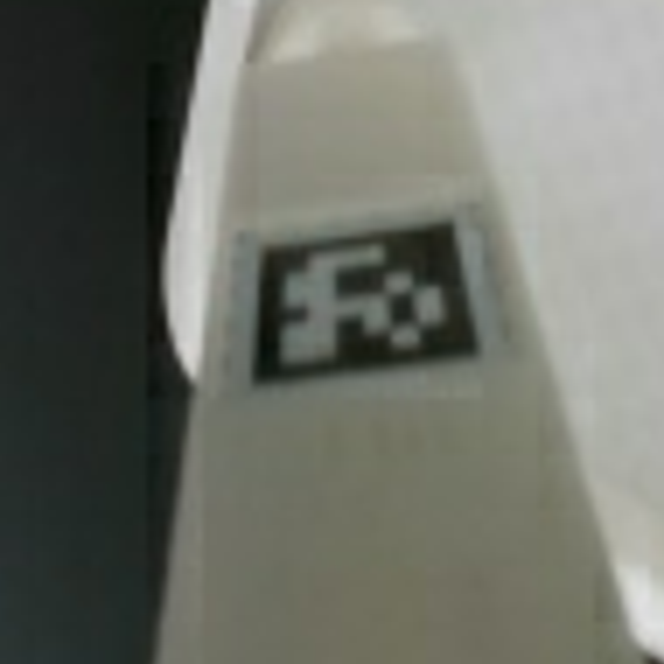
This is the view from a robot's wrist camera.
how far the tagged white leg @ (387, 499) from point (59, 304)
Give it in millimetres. 123
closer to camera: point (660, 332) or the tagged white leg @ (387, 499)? tagged white leg @ (387, 499)
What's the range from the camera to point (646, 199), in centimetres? 20
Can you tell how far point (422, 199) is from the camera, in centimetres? 12
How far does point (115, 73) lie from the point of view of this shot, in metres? 0.19
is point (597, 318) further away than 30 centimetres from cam No
